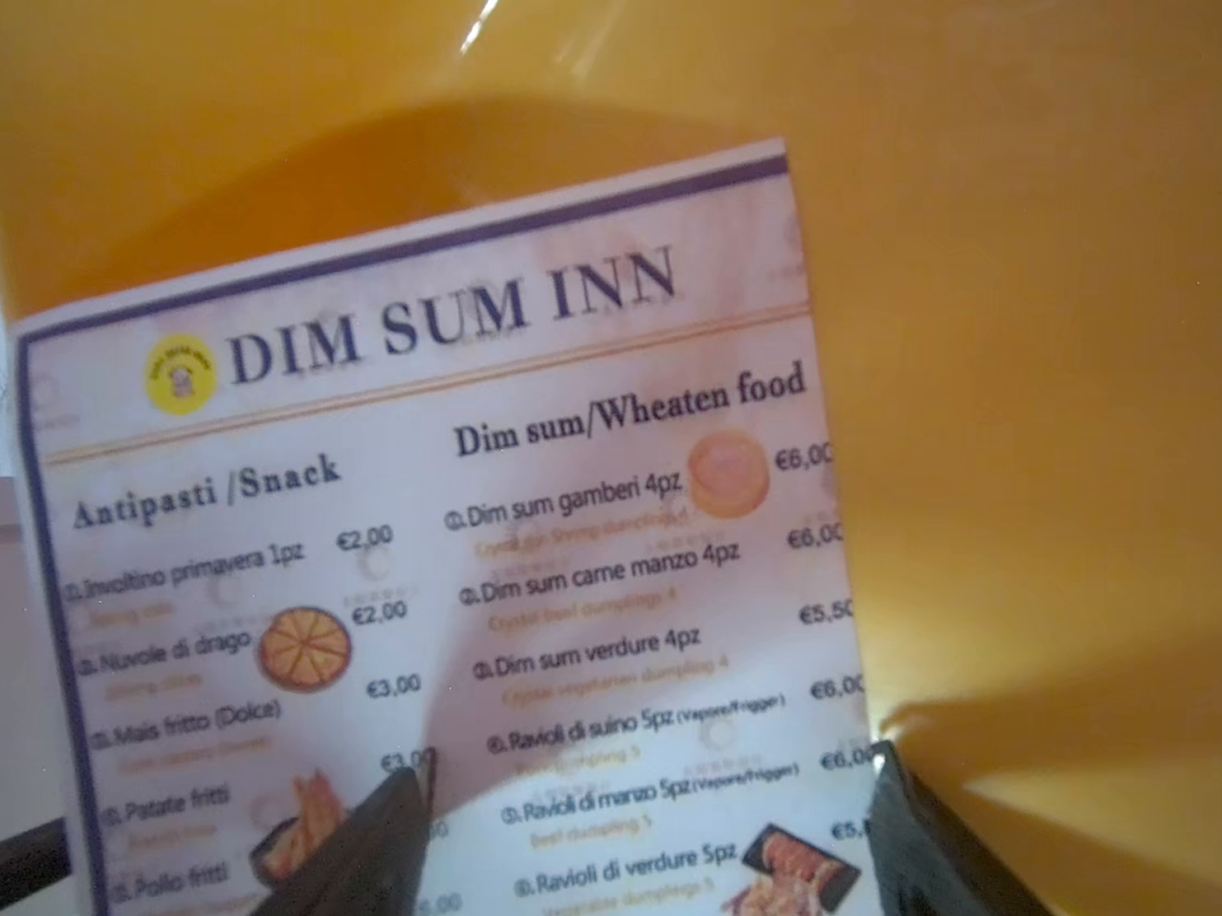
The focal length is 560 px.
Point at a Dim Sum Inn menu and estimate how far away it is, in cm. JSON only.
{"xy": [431, 485], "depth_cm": 9.5}
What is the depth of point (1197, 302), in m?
0.066
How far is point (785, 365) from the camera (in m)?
0.090
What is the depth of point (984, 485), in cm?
8.1
